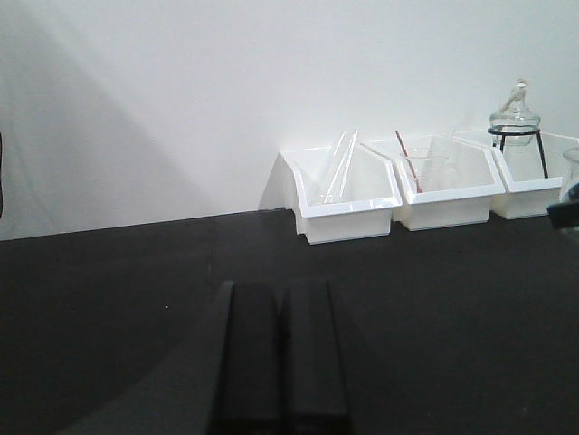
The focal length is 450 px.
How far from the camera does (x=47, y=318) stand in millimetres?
545

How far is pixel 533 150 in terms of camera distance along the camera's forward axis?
786mm

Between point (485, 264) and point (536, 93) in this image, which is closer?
point (485, 264)

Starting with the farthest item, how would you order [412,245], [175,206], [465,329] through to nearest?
[175,206] > [412,245] > [465,329]

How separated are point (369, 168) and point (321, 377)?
70.7 cm

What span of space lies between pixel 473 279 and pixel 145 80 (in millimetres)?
618

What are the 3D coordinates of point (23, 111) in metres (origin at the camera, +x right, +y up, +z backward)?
(-0.443, 0.151, -0.783)

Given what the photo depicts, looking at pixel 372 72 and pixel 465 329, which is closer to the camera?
pixel 465 329

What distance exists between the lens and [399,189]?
0.703m

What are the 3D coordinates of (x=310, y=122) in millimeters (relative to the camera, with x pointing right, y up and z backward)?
(60, 144, -858)

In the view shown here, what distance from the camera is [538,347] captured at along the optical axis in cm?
41.7

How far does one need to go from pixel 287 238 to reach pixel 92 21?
49.1cm

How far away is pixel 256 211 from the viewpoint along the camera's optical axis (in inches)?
34.72

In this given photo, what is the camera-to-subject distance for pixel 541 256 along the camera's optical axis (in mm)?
593

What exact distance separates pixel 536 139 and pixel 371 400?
83.3cm

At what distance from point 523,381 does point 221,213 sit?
61.1cm

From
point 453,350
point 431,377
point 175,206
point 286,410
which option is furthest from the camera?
point 175,206

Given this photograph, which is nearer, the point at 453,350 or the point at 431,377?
the point at 431,377

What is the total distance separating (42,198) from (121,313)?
0.399m

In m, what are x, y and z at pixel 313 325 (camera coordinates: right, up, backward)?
(0.007, -0.027, -0.094)

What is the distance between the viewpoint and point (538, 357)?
40.4 centimetres

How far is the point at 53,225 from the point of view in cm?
84.5

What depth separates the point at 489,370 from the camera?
1.290 ft
